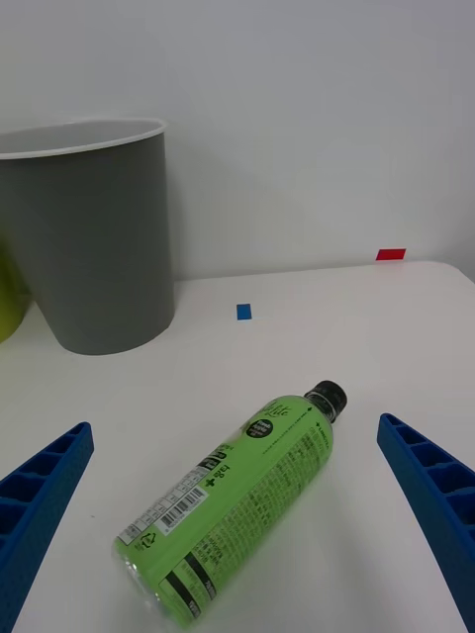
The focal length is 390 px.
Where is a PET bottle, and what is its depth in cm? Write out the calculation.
Position in the image: (238, 495)
Opposite edges: (208, 456), (275, 523)
Span in the image = √((275 − 208)² + (523 − 456)²) = 95 px
Actual span ≈ 6.1 cm
Distance = focal length × actual span ÷ span in the image = 390 × 6.1 ÷ 95 = 25.0 cm
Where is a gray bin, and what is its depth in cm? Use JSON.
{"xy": [94, 248], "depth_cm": 37.8}
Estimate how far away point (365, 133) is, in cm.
50.9
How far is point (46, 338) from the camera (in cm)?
49.5
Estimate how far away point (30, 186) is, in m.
0.327
